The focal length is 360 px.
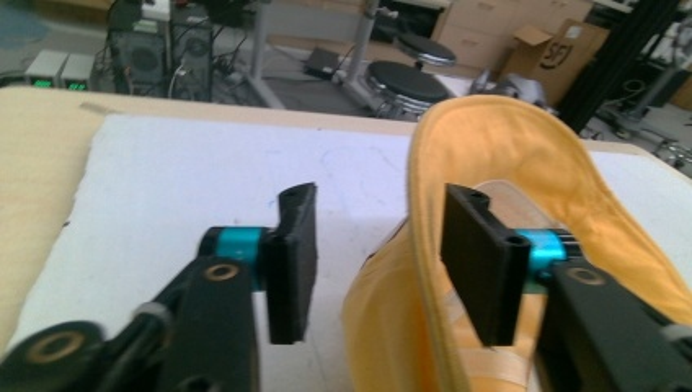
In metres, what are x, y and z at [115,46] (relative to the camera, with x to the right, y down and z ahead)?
(-0.767, -0.495, 1.166)

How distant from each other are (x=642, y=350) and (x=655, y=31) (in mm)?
1625

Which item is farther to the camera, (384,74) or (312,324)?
(384,74)

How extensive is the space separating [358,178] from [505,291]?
0.840 feet

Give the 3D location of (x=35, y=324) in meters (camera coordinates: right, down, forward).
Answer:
(-0.147, 0.061, 0.167)

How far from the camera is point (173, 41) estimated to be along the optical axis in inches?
54.59

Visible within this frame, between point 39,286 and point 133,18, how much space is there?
137.6 cm

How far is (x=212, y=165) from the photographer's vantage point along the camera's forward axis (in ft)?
0.95

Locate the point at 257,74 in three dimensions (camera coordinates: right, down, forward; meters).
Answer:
(-0.458, -0.622, 1.814)

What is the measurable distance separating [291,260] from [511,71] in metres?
3.43

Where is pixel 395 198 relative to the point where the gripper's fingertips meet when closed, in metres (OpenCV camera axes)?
(0.035, -0.005, 0.205)

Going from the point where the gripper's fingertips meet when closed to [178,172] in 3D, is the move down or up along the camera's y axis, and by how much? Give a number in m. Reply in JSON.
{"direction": "up", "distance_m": 0.025}

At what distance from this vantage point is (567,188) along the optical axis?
211 millimetres

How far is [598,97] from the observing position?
52.67 inches

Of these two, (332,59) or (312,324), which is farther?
(332,59)

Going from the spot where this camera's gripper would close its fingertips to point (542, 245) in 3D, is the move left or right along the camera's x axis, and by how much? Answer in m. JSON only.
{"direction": "right", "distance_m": 0.033}

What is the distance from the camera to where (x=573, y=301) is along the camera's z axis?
60mm

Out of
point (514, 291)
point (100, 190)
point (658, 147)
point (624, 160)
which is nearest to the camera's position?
point (514, 291)

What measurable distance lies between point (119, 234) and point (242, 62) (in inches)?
77.99

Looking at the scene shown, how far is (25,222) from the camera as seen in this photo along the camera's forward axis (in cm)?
22.5

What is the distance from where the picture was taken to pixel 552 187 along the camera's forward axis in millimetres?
209

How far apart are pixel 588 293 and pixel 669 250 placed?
43.9cm

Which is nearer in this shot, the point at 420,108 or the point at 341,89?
the point at 420,108

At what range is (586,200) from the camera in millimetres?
213

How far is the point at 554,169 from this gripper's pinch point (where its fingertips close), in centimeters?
14.7

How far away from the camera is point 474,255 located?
85 mm

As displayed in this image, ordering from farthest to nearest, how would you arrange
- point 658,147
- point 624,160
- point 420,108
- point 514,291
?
1. point 658,147
2. point 420,108
3. point 624,160
4. point 514,291
